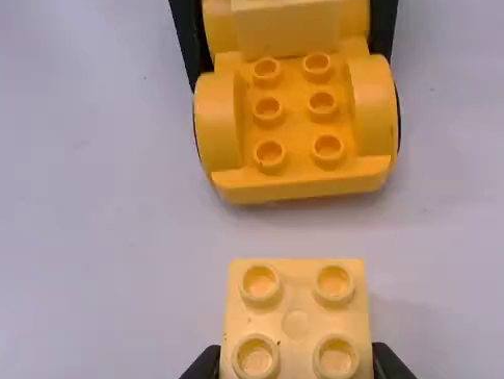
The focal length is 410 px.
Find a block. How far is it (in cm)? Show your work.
Position in the image: (295, 375)
Opposite edges: (220, 361), (371, 361)
Size in the image = 371 − 220 = 151 px
Real size ≈ 3.1 cm
Depth = focal length × real size ÷ size in the image = 410 × 3.1 ÷ 151 = 8.4 cm
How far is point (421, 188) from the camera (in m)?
0.135
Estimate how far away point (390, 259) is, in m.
0.121
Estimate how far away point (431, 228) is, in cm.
12.6
